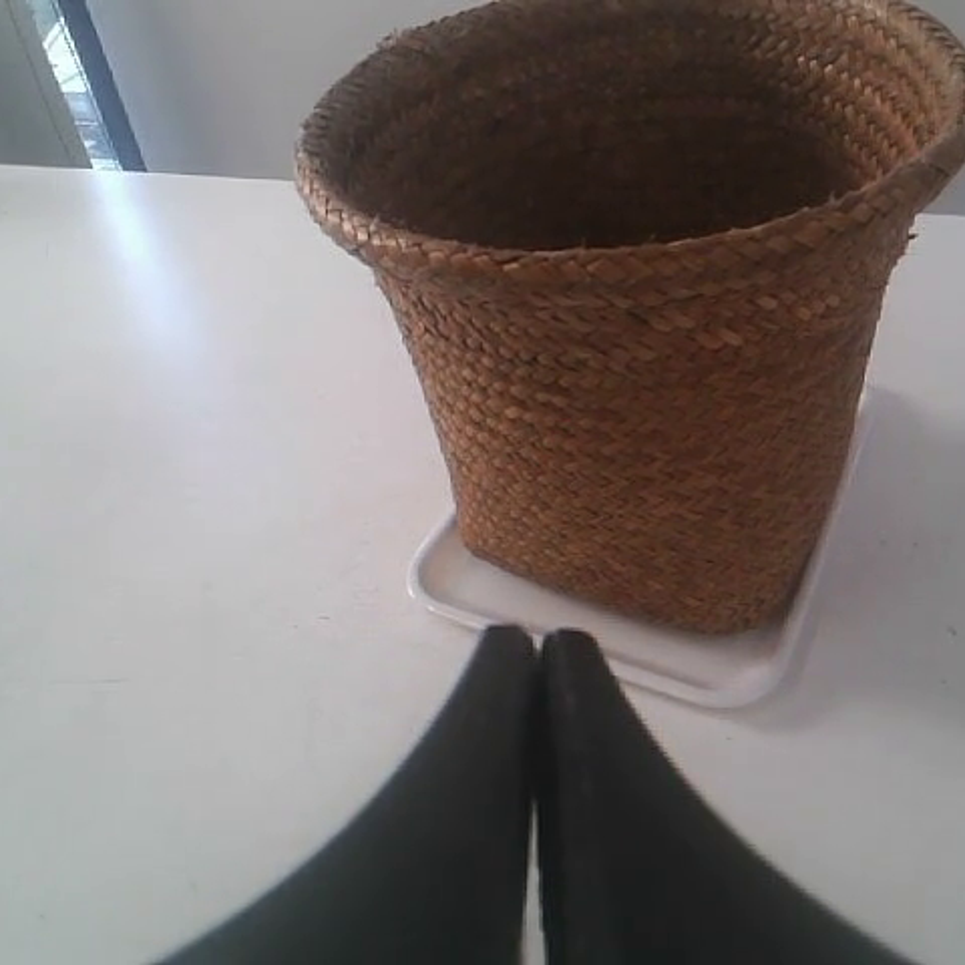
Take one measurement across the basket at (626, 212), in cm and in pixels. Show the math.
True size: about 23.4 cm
Edge pixels: (305, 129), (868, 350)
Apparent size = sqrt((868 - 305)^2 + (350 - 129)^2) = 605 px
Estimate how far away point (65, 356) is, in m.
0.742
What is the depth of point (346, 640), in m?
0.489
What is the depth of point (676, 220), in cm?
54.1
